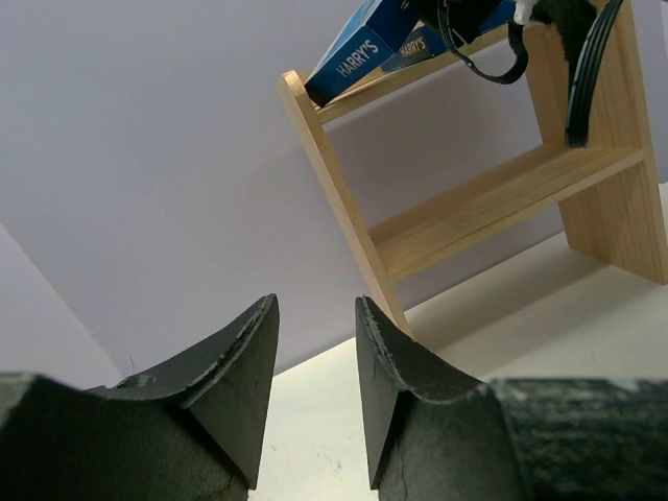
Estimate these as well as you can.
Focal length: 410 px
Operator: What's the distance to the tilted blue razor box located at (355, 54) from the camera position? Answer in cm. Digits only.
Robot: 37
Operator: Can you tell if the spot at (208, 170) is more than 200 centimetres away from the camera?
Robot: no
Operator: Estimate the distance between the camera and the spot at (444, 198). Answer in cm. Digits only.
Robot: 67
Operator: am i right that the spot at (637, 221) is further from camera than the spot at (438, 96)
Robot: no
Operator: Quick one: depth of the spot at (45, 210)? Answer in cm. Digits only.
Robot: 66
